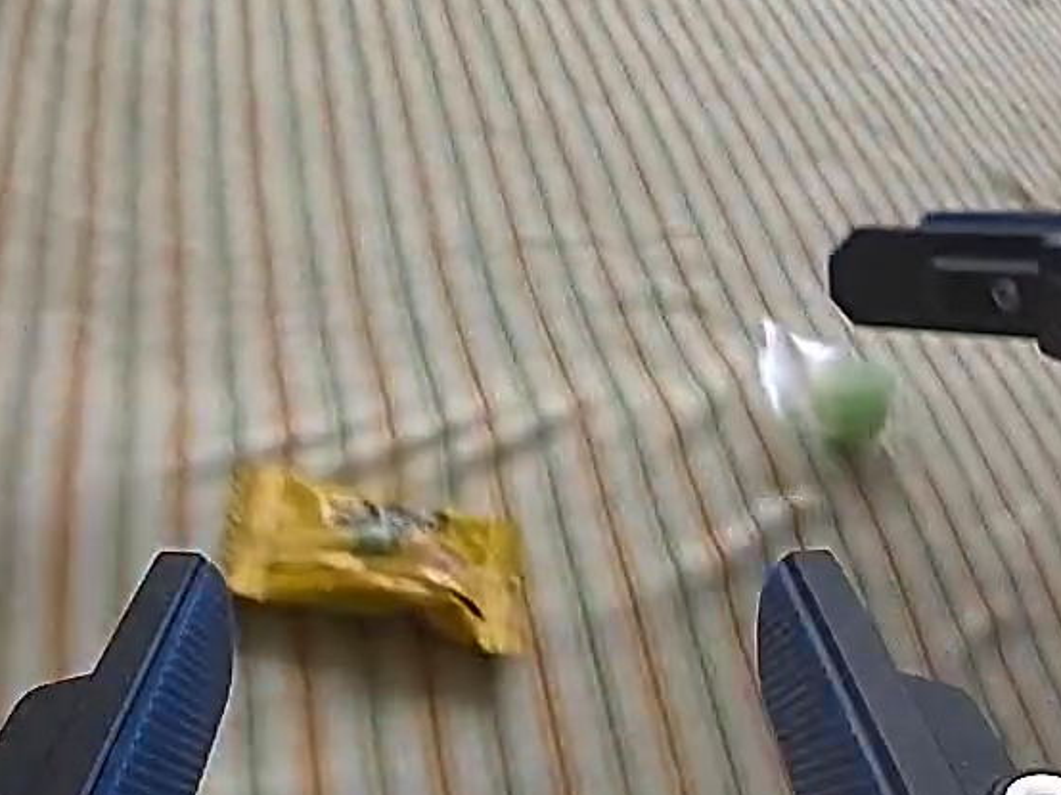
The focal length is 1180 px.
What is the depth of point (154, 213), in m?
0.233
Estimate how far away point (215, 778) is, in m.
0.151
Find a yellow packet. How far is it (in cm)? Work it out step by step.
Location: (380, 556)
Edge pixels: (225, 521), (526, 588)
Apparent size = sqrt((526 - 225)^2 + (588 - 521)^2) = 308 px
Physical size: about 4.8 cm
Depth = focal length * physical size / apparent size = 1180 * 4.8 / 308 = 18.4 cm
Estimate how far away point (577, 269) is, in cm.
25.3
